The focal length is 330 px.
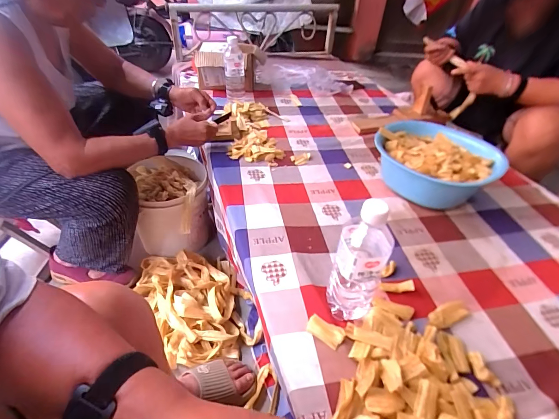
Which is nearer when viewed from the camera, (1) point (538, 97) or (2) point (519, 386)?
(2) point (519, 386)

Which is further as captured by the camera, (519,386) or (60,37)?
(60,37)

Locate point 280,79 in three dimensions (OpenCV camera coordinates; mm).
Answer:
(3, -496, 1244)

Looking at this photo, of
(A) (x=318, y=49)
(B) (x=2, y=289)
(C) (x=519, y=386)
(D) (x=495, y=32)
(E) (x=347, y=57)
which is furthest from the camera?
(E) (x=347, y=57)

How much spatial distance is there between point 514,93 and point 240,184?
861 millimetres

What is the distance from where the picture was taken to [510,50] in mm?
1010

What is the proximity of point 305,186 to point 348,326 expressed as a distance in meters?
0.372

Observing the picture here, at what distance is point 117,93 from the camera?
1.033 meters

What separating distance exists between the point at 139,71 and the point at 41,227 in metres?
0.623

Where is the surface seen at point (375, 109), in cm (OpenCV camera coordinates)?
(32.9, -34.1, 111.3)

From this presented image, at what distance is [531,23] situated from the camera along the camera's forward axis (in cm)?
92.9

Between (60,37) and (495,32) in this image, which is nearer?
(60,37)

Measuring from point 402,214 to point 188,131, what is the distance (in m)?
0.547

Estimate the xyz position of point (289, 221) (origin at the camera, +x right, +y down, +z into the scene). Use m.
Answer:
(0.021, 0.025, 0.675)

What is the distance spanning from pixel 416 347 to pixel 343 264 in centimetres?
16.5

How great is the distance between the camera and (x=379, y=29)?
2266 mm

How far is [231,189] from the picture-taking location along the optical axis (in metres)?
0.783

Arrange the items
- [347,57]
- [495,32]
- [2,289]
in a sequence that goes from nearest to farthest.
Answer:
[2,289] < [495,32] < [347,57]

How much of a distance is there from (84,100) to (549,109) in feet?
4.447

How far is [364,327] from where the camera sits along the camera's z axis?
501 mm

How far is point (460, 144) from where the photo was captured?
777 millimetres

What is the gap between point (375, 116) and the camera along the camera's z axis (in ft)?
3.464

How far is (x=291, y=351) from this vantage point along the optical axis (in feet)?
1.546
